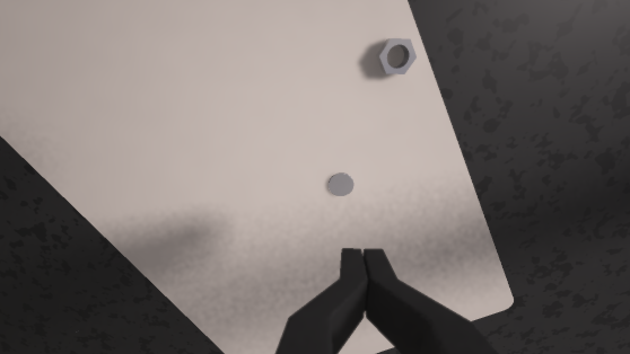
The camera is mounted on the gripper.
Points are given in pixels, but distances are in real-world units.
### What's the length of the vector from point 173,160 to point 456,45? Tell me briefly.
Between point 173,160 and point 456,45, the distance is 0.205 meters.

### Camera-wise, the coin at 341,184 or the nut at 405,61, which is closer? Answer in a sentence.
Of the coin at 341,184 and the nut at 405,61, nearest the camera position is the nut.

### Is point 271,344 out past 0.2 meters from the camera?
yep

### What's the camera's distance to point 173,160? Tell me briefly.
Point 173,160 appears at a camera distance of 0.205 meters.

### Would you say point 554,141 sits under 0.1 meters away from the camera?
nope

